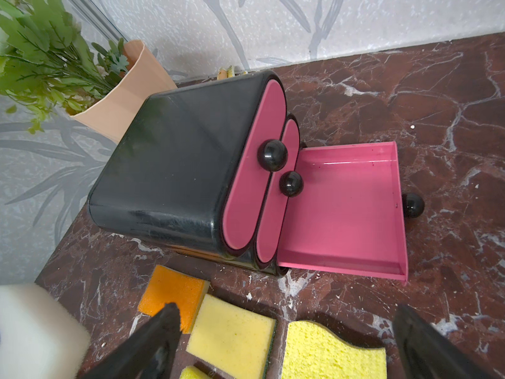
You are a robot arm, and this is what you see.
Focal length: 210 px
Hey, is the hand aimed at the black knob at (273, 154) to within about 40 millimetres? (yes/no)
Yes.
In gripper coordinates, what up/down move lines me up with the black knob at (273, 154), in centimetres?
2.6 centimetres up.
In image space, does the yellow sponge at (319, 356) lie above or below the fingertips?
Below.
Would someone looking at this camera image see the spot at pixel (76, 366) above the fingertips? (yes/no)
No.
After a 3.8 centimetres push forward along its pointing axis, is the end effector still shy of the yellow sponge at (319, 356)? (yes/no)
Yes.
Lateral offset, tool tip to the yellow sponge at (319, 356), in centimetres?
3.9 centimetres to the right.
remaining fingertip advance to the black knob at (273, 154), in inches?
Roughly 5.3 inches.
